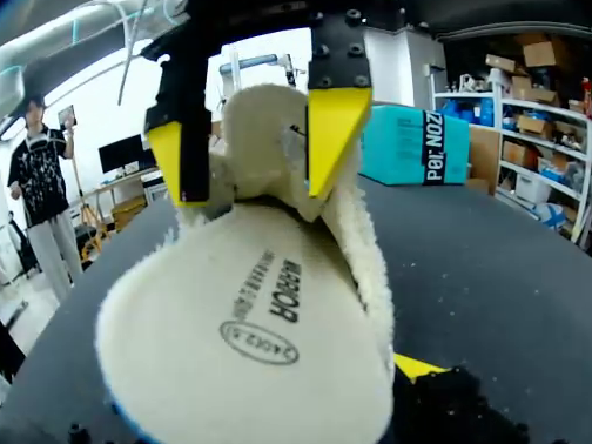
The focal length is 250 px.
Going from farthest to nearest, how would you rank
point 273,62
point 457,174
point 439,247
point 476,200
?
1. point 273,62
2. point 457,174
3. point 476,200
4. point 439,247

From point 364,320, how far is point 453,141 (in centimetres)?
49.1

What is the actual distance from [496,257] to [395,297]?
135 mm

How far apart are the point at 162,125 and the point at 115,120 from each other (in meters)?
3.758

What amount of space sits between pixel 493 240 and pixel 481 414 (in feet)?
0.811

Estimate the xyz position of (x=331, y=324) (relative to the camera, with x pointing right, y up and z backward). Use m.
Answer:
(0.010, -0.029, -0.066)

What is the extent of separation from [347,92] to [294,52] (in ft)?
11.370

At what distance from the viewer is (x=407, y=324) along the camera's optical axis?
12.3 cm

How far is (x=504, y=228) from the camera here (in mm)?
241

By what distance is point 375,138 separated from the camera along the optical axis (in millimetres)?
429

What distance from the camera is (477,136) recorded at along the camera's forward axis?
5.431ft

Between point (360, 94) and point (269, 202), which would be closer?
point (360, 94)

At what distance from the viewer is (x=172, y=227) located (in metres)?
0.326

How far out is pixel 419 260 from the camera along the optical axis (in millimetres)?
188

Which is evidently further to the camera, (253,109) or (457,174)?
(457,174)

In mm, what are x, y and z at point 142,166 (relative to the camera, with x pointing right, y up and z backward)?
(-1951, 802, -2693)

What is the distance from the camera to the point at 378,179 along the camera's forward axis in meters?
0.444

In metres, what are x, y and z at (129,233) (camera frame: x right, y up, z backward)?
(-0.265, -0.007, -0.330)

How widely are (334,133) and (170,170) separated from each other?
0.068 meters

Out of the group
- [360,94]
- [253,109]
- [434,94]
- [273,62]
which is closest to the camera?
[360,94]

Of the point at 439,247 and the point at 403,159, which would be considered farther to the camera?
the point at 403,159

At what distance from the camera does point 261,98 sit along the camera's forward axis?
0.423 feet

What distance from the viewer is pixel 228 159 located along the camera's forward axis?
0.470 ft
